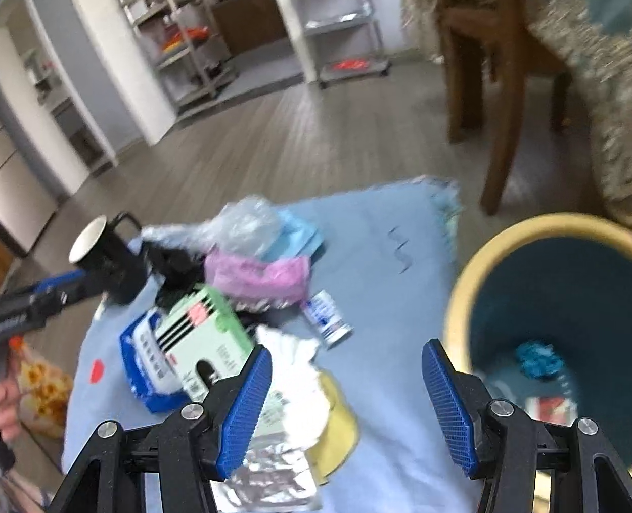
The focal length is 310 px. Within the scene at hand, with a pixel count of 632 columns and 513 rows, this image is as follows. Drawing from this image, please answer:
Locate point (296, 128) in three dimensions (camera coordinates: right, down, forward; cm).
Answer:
(-8.5, -49.5, 112.9)

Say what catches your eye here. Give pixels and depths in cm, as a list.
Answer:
- bin [459, 302]: 21.8 cm
- foil sheet [267, 484]: 18.9 cm
- pink wrapper [260, 274]: 27.9 cm

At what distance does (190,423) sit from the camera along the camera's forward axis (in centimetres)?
6.8

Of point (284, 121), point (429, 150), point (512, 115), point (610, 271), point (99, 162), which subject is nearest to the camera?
point (610, 271)

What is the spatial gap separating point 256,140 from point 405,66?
82.9 centimetres

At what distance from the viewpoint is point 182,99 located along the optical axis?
2.04 m

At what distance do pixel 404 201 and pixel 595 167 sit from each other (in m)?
0.23

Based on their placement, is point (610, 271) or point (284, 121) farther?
point (284, 121)

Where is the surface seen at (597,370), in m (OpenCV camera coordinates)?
(0.359, 0.144, 0.256)

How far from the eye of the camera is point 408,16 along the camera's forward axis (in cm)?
65.2

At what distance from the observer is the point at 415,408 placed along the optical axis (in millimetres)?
202

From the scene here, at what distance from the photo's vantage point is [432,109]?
0.94 meters

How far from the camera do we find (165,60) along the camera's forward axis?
1.73 m

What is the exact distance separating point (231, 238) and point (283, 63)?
229.7 centimetres

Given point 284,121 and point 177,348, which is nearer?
point 177,348

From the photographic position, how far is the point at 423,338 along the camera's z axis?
238 mm

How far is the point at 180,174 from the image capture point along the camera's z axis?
4.079 ft

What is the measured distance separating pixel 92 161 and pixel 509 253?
137.95 inches
